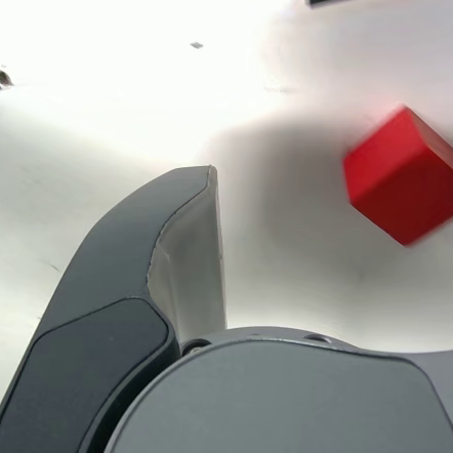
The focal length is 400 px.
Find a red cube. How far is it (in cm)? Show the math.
Location: (409, 181)
Edge pixels: (369, 136), (441, 222)
Size in pixels = √((441 − 369)² + (222 − 136)²) = 112 px
Real size ≈ 5.1 cm
Depth = focal length × real size / size in pixels = 400 × 5.1 / 112 = 18.2 cm
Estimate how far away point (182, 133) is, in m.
0.220
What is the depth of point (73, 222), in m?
0.276
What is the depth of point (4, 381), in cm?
45.2
